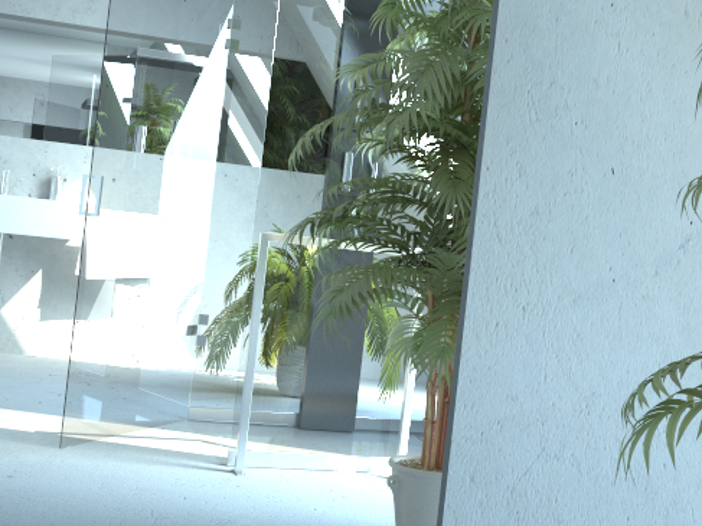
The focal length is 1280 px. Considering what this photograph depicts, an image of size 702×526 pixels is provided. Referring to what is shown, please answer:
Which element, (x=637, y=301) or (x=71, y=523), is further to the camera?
(x=637, y=301)

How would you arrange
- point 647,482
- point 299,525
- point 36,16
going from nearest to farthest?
point 36,16, point 299,525, point 647,482

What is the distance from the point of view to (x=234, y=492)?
244 cm

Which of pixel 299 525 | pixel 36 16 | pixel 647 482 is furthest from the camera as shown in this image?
pixel 647 482

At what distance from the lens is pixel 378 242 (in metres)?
2.49

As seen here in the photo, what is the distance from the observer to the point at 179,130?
2.37 meters

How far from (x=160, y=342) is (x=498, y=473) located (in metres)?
0.72

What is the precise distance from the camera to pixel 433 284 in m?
2.52

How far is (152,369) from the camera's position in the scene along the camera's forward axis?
2.39m

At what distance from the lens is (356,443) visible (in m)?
2.50

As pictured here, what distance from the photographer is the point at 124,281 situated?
2.36 m

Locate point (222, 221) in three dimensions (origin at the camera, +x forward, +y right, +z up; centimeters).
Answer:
(241, -24, 8)

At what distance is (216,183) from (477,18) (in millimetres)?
615

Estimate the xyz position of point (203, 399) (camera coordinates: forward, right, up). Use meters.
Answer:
(2.41, -0.27, -0.25)

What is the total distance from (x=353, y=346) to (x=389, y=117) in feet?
1.48

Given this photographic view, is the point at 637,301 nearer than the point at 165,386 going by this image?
No

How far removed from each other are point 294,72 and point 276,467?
0.75 metres

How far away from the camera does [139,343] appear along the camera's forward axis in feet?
7.80

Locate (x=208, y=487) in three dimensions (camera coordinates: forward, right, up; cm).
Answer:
(242, -26, -42)

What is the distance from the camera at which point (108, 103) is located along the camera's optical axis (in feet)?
7.68

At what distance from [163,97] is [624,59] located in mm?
939

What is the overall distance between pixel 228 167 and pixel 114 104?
9.2 inches
